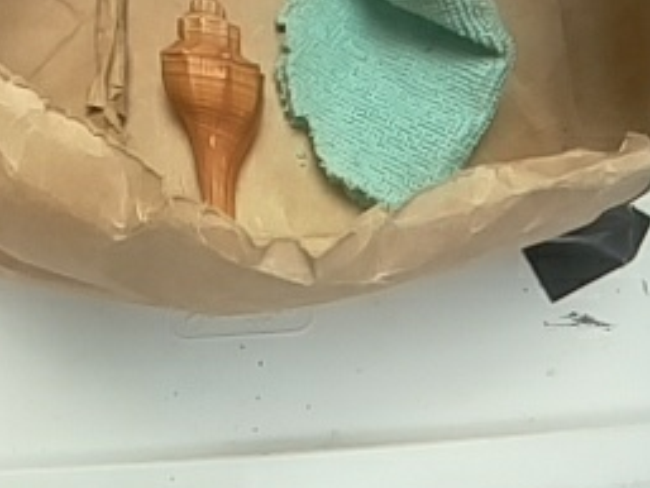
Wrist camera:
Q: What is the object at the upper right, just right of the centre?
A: A textured, cloth-like piece
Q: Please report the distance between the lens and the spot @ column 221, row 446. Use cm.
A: 27.4 cm.
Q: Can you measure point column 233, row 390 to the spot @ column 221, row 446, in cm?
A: Just about 1.9 cm.
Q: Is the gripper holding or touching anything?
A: No gripper fingers can be seen in the photo, and nothing appears to be held.
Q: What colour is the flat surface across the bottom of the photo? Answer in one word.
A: White
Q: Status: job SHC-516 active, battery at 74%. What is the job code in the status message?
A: The job code is SHC-516.
